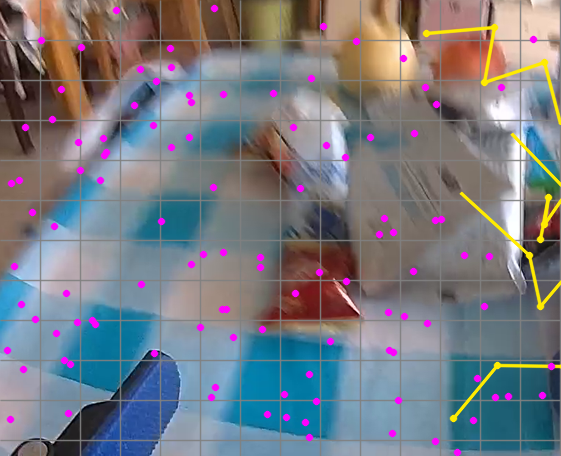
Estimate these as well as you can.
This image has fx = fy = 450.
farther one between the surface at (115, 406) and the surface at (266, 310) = the surface at (266, 310)
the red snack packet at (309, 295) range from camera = 239 millimetres
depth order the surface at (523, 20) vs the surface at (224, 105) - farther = the surface at (523, 20)
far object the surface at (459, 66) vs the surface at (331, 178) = the surface at (459, 66)
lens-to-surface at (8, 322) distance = 271 millimetres
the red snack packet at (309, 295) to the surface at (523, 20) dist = 1390 millimetres
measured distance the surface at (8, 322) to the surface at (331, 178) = 241 millimetres
